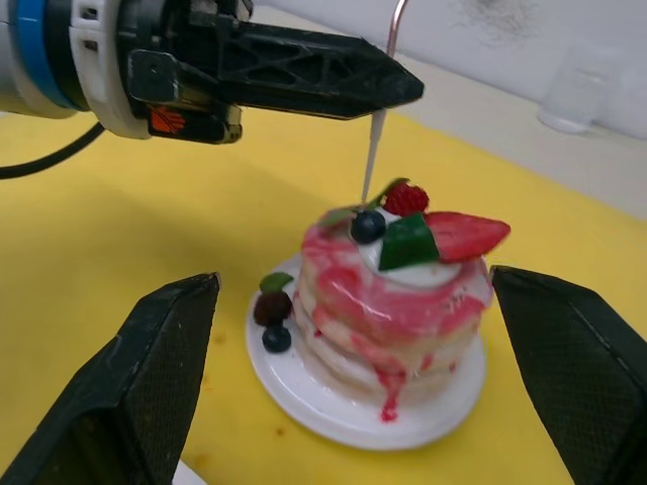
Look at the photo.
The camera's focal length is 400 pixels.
For my lab report, what is the width of the cake at pixel (394, 292)? -> 0.078 meters.
Tell me how far into the scene the cake at pixel (394, 292) sits, measured from the camera. -> 0.150 meters.
